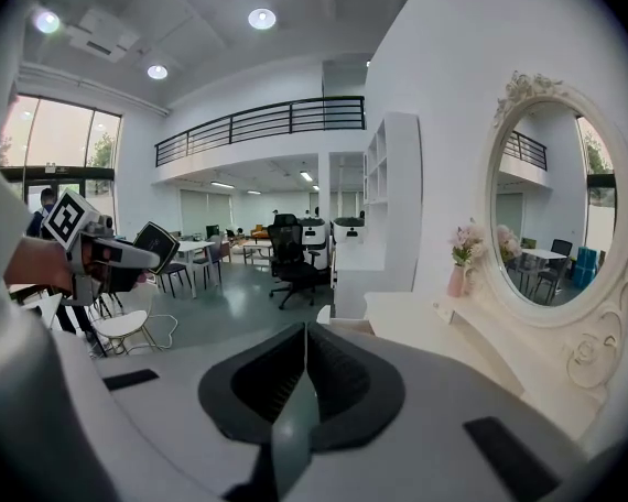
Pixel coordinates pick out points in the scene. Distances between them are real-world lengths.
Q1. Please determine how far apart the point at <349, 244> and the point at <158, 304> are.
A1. 284 cm

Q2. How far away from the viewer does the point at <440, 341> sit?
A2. 47 cm

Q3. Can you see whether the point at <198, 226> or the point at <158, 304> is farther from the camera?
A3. the point at <198, 226>

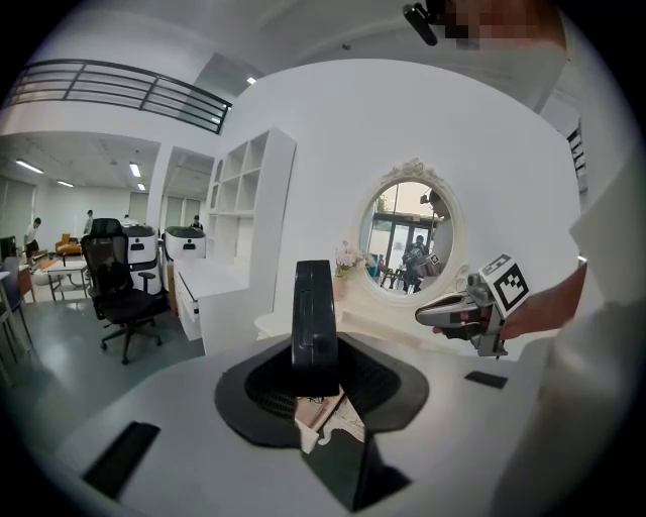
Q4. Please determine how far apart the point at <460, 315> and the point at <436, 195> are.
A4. 64 cm

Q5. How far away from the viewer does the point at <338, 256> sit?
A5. 71 cm

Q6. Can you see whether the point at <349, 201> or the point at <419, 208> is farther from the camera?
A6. the point at <349, 201>

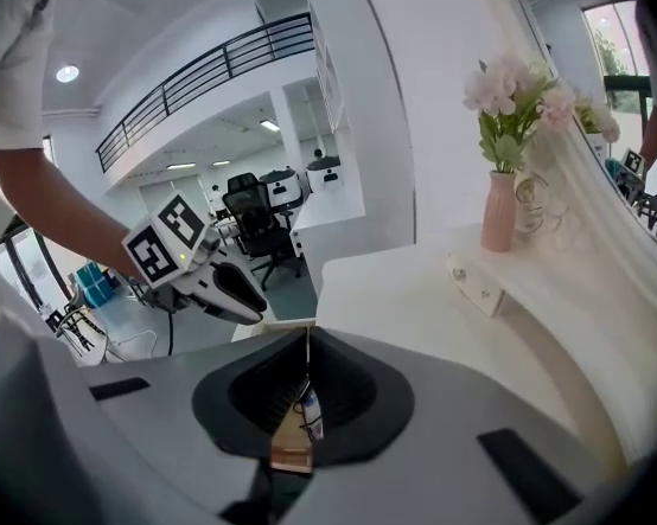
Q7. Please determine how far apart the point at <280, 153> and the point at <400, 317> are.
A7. 568 cm

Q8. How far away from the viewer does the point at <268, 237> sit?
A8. 184 cm

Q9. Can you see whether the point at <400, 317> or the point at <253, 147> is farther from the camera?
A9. the point at <253, 147>

